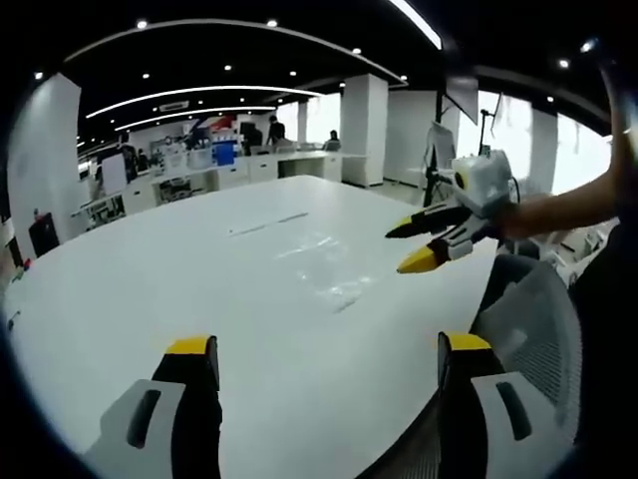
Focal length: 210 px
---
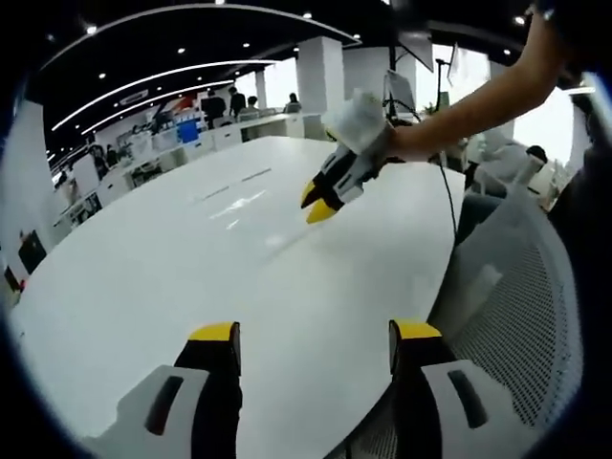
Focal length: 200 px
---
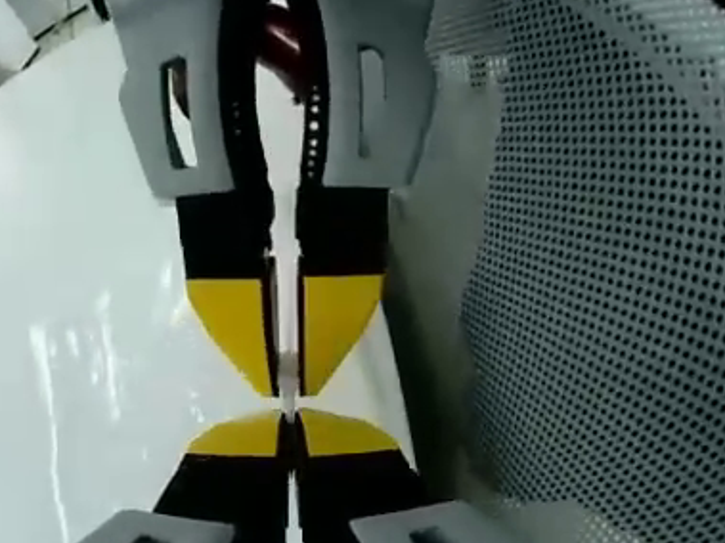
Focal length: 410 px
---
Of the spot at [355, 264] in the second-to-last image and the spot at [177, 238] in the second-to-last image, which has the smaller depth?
The spot at [355, 264] in the second-to-last image.
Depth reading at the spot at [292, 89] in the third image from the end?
471.9 centimeters.
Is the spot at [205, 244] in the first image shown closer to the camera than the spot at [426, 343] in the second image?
No.
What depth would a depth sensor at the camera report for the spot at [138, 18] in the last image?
7.3 centimeters.
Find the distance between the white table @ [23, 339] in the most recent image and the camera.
22.6 centimeters.
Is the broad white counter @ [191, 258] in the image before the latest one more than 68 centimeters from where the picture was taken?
No.
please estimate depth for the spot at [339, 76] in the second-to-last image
364.0 centimeters.
